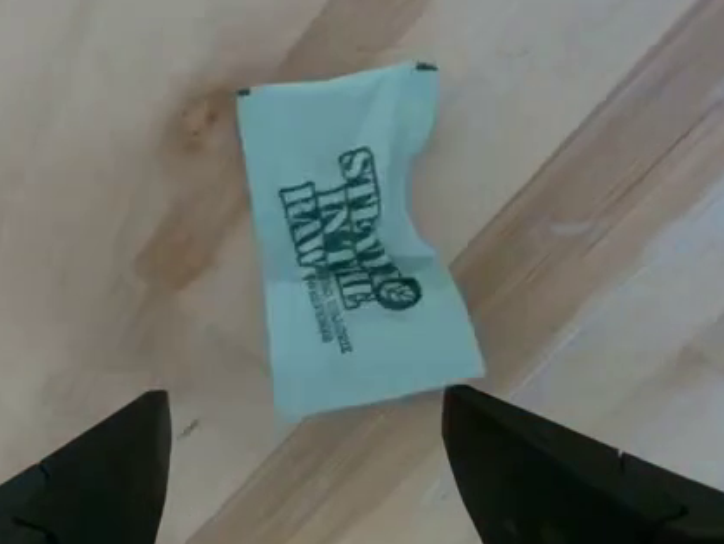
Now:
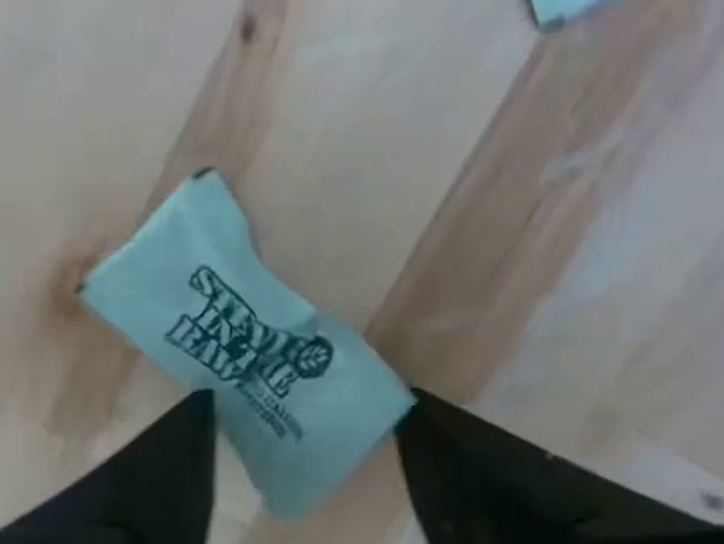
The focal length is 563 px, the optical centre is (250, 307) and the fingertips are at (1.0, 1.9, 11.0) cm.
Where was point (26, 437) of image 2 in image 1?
[110, 270]
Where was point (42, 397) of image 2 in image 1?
[140, 229]
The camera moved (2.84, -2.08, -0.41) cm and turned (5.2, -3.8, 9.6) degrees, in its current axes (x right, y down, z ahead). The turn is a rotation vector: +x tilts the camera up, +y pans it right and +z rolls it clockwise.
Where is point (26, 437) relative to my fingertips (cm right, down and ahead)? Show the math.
Same point in image 1: (110, 270)
Lens distortion: small
Without the rotation = (110, 270) rotated by (-5.2, 3.8, -9.6) degrees = (149, 342)
Shift in x = 149 - 26 = 123 px
Pixels from centre = 149 - 250 = -101 px
Depth = (focal length * move right - pixels from centre * move ahead) / shift = (563 * 2.84 - (-101) * (-0.41)) / 123 = (1598.92 - 41.41) / 123 = 1557.51 / 123 = 12.7 cm
Right of the camera = (x - centre x) * depth / focal length = (26 - 250) * 12.7 / 563 = -5.1 cm
Down from the camera = (y - centre y) * depth / focal length = (437 - 307) * 12.7 / 563 = 2.9 cm
Offset = (right, down, depth) - fingertips = (-5.1, 2.9, 12.7) - (1.0, 1.9, 11.0) = (-6.1, 1.0, 1.7) cm
Between the fingers? no
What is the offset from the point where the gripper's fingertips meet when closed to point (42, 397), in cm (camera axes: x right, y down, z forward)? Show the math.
Same point in image 1: (140, 229)
Lens distortion: small
Without the rotation = (140, 229) rotated by (-5.2, 3.8, -9.6) degrees = (172, 297)
Shift in x = 172 - 42 = 130 px
Pixels from centre = 172 - 250 = -78 px
Depth = (focal length * move right - pixels from centre * move ahead) / shift = (563 * 2.84 - (-78) * (-0.41)) / 130 = (1598.92 - 31.98) / 130 = 1566.94 / 130 = 12.1 cm
Right of the camera = (x - centre x) * depth / focal length = (42 - 250) * 12.1 / 563 = -4.5 cm
Down from the camera = (y - centre y) * depth / focal length = (397 - 307) * 12.1 / 563 = 1.9 cm
Offset = (right, down, depth) - fingertips = (-4.5, 1.9, 12.1) - (1.0, 1.9, 11.0) = (-5.5, 0.0, 1.1) cm
Between the fingers? no
